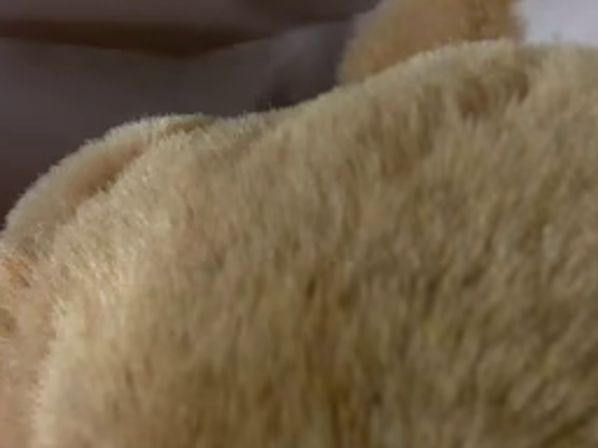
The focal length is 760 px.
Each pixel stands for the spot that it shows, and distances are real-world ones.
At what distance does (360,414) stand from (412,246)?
0.044ft

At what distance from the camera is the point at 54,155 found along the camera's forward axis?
13.1 cm

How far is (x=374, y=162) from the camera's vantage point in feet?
0.207

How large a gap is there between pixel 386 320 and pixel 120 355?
0.070 feet

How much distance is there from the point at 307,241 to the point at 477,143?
16 mm

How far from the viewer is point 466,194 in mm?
60

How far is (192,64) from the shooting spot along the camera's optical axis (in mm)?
159

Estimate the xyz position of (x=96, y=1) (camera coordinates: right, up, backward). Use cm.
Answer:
(-3.0, 3.3, -11.9)

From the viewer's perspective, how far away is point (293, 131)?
6.8cm

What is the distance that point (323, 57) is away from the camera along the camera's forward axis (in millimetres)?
155

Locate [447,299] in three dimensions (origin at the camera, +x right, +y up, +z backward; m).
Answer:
(0.011, -0.006, -0.057)

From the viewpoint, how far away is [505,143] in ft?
0.199

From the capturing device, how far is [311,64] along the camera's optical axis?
0.512ft

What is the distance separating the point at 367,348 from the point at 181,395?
0.014m

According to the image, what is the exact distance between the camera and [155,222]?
67mm

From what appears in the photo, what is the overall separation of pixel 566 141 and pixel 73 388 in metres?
0.044

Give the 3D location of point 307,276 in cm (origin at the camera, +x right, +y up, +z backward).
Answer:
(0.1, -0.4, -6.0)
